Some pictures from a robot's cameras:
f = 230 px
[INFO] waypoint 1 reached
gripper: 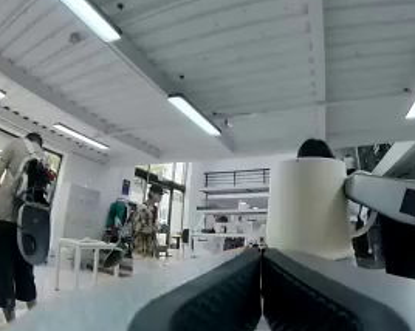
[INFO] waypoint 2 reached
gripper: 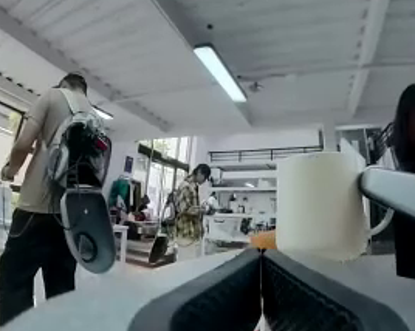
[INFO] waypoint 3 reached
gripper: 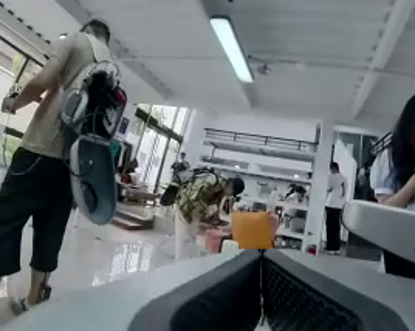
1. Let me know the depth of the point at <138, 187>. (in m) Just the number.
6.2
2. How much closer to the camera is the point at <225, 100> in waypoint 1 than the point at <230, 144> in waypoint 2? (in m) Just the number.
1.8
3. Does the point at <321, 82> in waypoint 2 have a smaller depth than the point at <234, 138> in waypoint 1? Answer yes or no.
yes
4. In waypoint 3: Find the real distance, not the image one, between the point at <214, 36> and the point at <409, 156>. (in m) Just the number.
2.8
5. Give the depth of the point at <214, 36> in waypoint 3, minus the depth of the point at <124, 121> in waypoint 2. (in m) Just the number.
-2.2
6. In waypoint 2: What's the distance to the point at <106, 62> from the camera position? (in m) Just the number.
3.1
